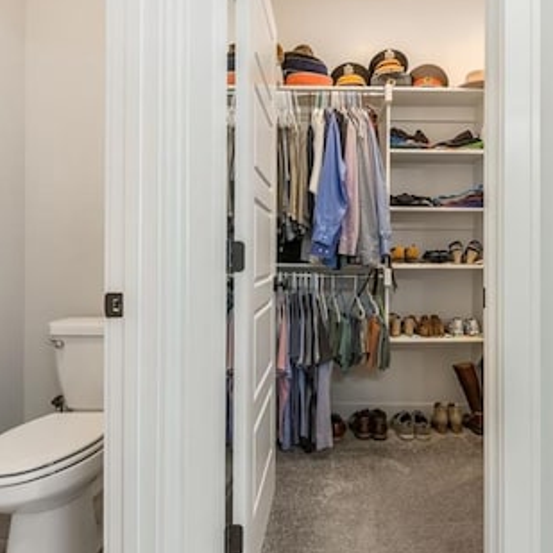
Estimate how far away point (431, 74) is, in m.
2.715
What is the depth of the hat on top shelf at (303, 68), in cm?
259.4
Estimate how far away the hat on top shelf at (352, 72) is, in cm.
270.9
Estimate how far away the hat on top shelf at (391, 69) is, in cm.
271.5
